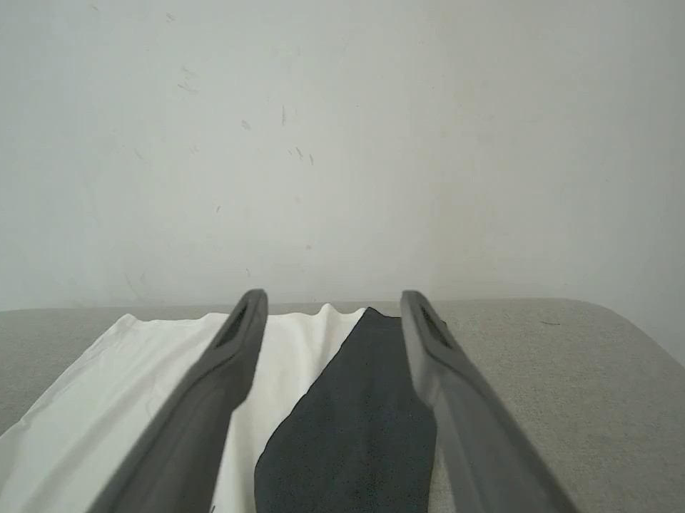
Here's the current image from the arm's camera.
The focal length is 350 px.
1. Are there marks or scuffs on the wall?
Yes, several small ones
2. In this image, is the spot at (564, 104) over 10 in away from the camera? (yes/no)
yes
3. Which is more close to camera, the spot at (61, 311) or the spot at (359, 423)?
The spot at (359, 423) is in front.
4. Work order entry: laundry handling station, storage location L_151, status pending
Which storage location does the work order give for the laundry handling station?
The storage location is L_151.
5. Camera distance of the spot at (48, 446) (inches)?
Roughly 11.4 in from the viewpoint.
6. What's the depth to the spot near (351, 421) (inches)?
Close to 11.6 in.
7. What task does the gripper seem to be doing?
It seems to be handling or folding a piece of black and white clothing.
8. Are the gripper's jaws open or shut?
Open
